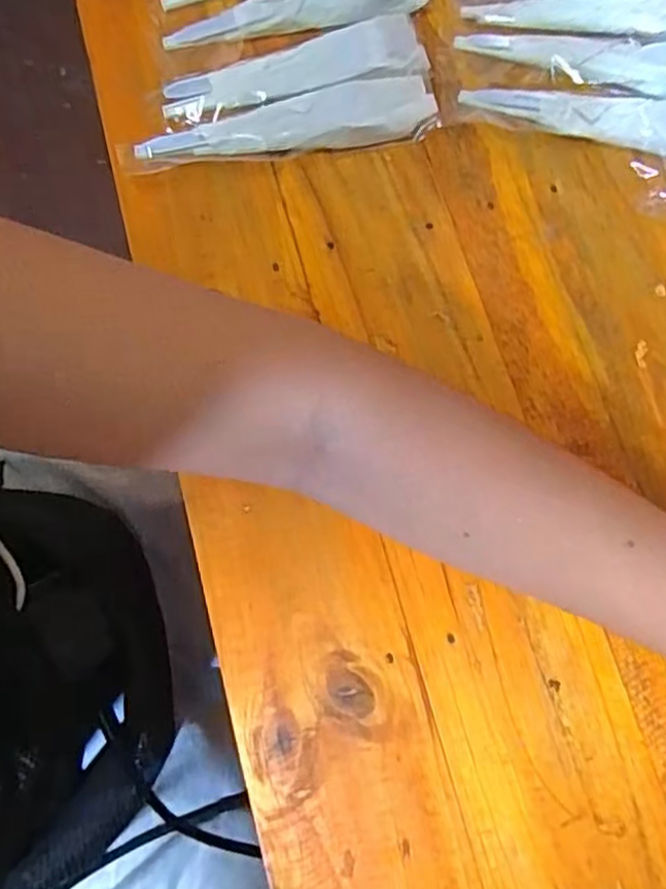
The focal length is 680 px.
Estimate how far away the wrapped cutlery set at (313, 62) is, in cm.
38.2
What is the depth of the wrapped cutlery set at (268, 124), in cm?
37.3
